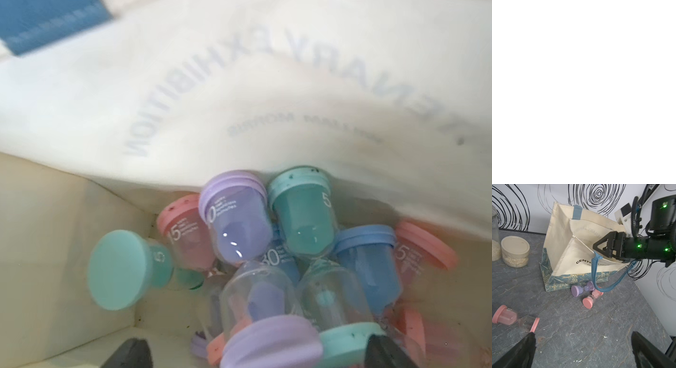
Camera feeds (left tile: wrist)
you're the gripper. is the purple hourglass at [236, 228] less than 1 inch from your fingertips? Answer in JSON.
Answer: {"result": false}
